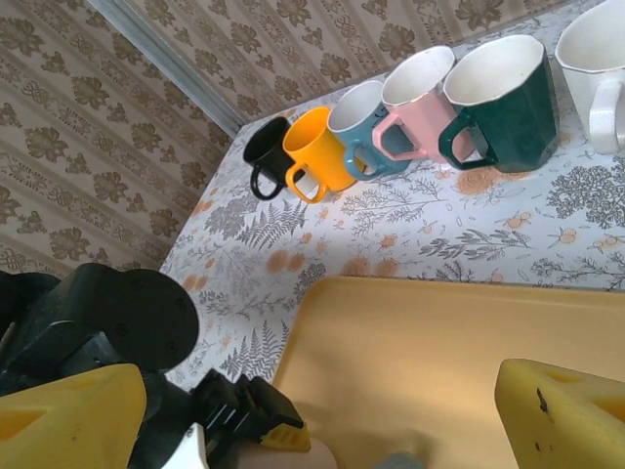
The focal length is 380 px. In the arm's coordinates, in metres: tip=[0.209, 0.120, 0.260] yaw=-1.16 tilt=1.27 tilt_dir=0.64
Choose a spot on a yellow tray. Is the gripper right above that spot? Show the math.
Yellow tray: pixel (389, 366)
Spot straight below the gripper: below the picture
Gap right in the picture ≈ -0.094 m
Gap up in the picture ≈ 0.116 m
Picture right, in the arm's axes = (cos(yaw), sin(yaw)) = (cos(-1.16), sin(-1.16)) = (0.399, -0.917)
Picture up, in the arm's axes = (-sin(yaw), cos(yaw)) = (0.917, 0.399)
Move = gap right * picture right + gap up * picture up = -0.094 * (0.399, -0.917) + 0.116 * (0.917, 0.399) = (0.069, 0.132) m
Goal = tip + move = (0.209, 0.120) + (0.069, 0.132) = (0.278, 0.252) m
Length of the move = sqrt(0.069^2 + 0.132^2) = 0.149 m
Lined up (within 0.02 m)? 0.149 >= 0.02, so no
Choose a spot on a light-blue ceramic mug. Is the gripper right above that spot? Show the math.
Light-blue ceramic mug: pixel (356, 126)
Spot straight below the gripper: below the picture
Gap right in the picture ≈ -0.041 m
Gap up in the picture ≈ 0.345 m
Picture right, in the arm's axes = (cos(yaw), sin(yaw)) = (cos(-1.16), sin(-1.16)) = (0.399, -0.917)
Picture up, in the arm's axes = (-sin(yaw), cos(yaw)) = (0.917, 0.399)
Move = gap right * picture right + gap up * picture up = -0.041 * (0.399, -0.917) + 0.345 * (0.917, 0.399) = (0.300, 0.175) m
Goal = tip + move = (0.209, 0.120) + (0.300, 0.175) = (0.509, 0.295) m
Length of the move = sqrt(0.300^2 + 0.175^2) = 0.347 m
Lined up (within 0.02 m)? 0.347 >= 0.02, so no
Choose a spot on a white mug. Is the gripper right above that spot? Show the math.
White mug: pixel (591, 46)
Spot straight below the gripper: below the picture
Gap right in the picture ≈ 0.166 m
Gap up in the picture ≈ 0.277 m
Picture right, in the arm's axes = (cos(yaw), sin(yaw)) = (cos(-1.16), sin(-1.16)) = (0.399, -0.917)
Picture up, in the arm's axes = (-sin(yaw), cos(yaw)) = (0.917, 0.399)
Move = gap right * picture right + gap up * picture up = 0.166 * (0.399, -0.917) + 0.277 * (0.917, 0.399) = (0.320, -0.042) m
Goal = tip + move = (0.209, 0.120) + (0.320, -0.042) = (0.529, 0.078) m
Length of the move = sqrt(0.320^2 + (-0.042)^2) = 0.323 m
Lined up (within 0.02 m)? 0.323 >= 0.02, so no
